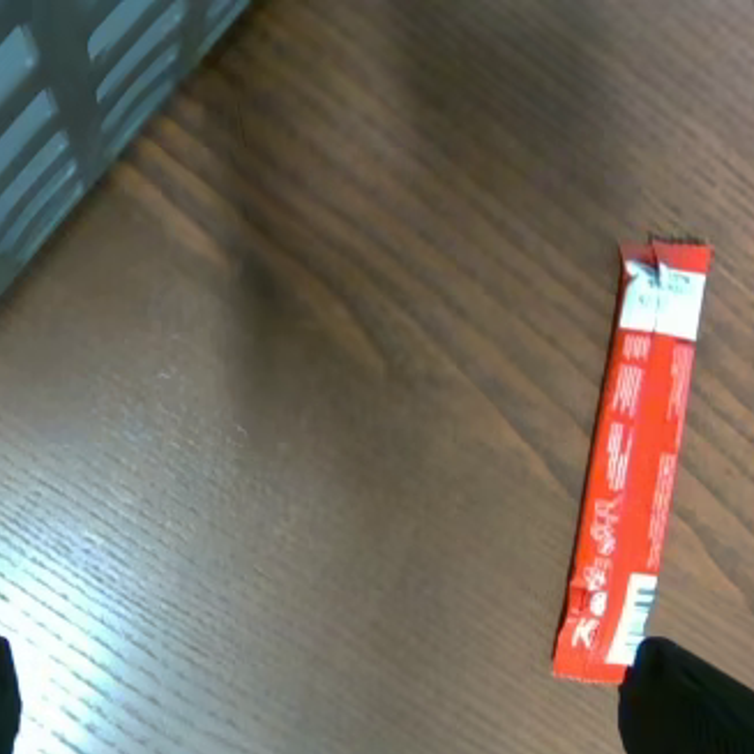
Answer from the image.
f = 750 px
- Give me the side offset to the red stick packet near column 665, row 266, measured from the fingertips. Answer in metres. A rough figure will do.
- Looks like 0.12 metres to the right.
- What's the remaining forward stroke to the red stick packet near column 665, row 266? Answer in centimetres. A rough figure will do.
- Around 19 centimetres forward.
